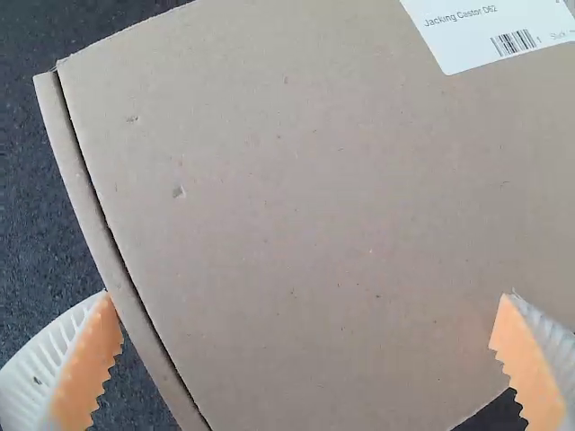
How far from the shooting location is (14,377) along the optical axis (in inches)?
3.39

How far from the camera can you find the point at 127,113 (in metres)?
0.114

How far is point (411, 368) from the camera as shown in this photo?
12.8 centimetres

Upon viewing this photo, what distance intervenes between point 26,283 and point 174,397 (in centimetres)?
10.6

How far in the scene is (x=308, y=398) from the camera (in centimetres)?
12.1

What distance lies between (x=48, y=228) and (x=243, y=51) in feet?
0.393

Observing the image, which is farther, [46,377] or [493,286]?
[493,286]

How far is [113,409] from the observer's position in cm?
17.5

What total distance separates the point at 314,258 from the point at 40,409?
7.7cm

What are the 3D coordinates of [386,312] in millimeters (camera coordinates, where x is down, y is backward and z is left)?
(23, -127, -20)

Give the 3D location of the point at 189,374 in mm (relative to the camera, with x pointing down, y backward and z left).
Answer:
(38, -116, 30)

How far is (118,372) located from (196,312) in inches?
3.47

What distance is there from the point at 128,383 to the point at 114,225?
3.74 inches

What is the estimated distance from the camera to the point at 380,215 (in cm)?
12.8

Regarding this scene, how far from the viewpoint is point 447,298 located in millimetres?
132

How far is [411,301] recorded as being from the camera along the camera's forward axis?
0.129m

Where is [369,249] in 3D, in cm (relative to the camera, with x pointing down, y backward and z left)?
(0.6, -12.7, -1.5)

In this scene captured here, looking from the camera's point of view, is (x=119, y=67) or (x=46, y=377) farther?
(x=119, y=67)

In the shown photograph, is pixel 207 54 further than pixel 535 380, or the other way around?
pixel 207 54

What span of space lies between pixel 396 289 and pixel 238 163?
5.2 centimetres

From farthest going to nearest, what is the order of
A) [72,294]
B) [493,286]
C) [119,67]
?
[72,294]
[493,286]
[119,67]

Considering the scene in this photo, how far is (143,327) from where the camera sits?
0.116 meters

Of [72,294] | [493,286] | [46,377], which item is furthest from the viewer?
[72,294]
